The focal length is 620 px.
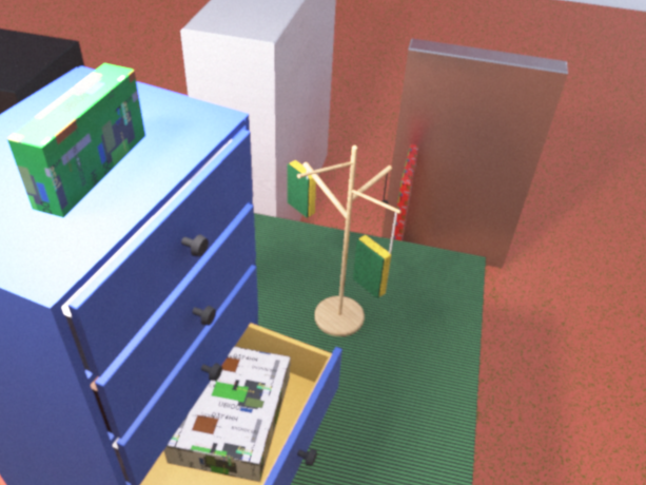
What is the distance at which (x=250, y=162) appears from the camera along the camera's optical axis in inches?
34.55

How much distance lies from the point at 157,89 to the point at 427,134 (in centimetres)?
144.7

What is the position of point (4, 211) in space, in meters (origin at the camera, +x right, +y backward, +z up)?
(-0.349, -0.686, 0.034)

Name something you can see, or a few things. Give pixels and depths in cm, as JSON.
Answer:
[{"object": "box", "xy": [78, 139], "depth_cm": 66.9}, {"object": "sponge", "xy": [371, 266], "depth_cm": 122.6}]

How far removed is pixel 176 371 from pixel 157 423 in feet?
0.239

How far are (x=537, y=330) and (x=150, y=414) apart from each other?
5.900ft

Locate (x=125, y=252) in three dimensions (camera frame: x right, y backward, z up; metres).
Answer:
(-0.211, -0.667, -0.011)

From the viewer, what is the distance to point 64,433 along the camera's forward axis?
2.606ft

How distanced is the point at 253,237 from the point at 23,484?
555 mm

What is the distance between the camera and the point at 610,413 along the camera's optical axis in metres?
2.055

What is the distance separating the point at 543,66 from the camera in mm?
1942

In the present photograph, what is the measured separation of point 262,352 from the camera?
3.691 feet

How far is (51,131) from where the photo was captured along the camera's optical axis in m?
0.636

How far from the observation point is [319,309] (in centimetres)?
146.2

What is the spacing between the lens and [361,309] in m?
1.469
